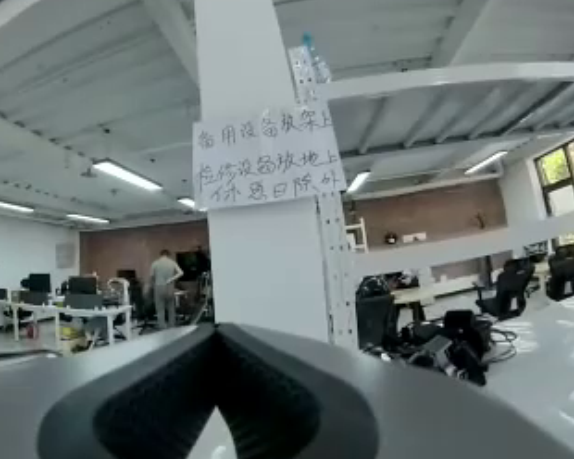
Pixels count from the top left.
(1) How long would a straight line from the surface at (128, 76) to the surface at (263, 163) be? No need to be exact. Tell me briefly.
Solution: The estimated distance from the surface at (263, 163) to the surface at (128, 76) is 183 cm.
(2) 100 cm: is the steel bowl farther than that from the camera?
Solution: I don't see the steel bowl anywhere in the frame.
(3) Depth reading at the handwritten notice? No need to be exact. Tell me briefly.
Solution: Relative to the camera, the handwritten notice sits at a depth of 52 cm.
